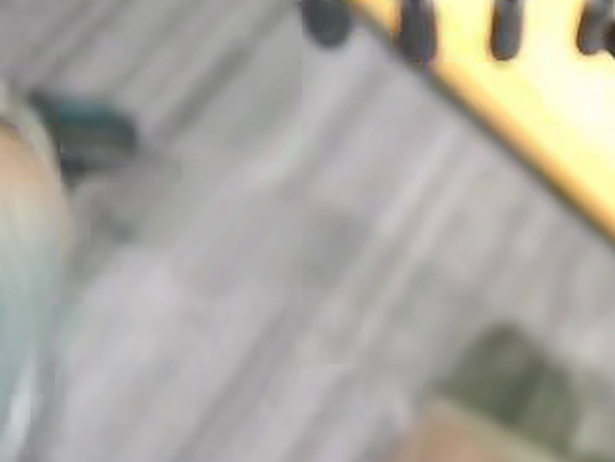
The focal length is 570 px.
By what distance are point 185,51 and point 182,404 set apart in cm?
32.5

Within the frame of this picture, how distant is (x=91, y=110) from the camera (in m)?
0.54

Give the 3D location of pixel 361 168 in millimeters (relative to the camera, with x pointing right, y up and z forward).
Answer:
(56, 65, 598)

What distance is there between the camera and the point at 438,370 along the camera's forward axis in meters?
0.65

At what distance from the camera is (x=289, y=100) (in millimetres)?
573

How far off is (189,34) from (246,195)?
0.513 feet

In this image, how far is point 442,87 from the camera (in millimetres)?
604

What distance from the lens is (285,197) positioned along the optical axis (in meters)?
0.58

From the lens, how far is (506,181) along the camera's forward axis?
25.19 inches

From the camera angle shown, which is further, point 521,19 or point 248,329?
point 248,329

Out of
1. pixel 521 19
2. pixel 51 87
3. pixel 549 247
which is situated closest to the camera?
pixel 521 19

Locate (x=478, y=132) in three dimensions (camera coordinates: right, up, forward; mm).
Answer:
(193, 111, 623)

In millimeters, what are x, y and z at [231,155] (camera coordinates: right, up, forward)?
(-70, 73, 567)

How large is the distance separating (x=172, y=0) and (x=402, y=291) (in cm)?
36.5

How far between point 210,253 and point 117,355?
0.373 ft

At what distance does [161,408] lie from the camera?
0.58 meters

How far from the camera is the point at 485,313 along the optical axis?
2.147ft

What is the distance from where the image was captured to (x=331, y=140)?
0.59 m

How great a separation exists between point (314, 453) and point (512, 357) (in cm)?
25.0

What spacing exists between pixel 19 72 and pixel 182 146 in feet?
0.44

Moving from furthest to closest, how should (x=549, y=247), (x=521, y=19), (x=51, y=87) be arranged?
1. (x=549, y=247)
2. (x=51, y=87)
3. (x=521, y=19)

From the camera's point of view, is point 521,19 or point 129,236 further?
point 129,236
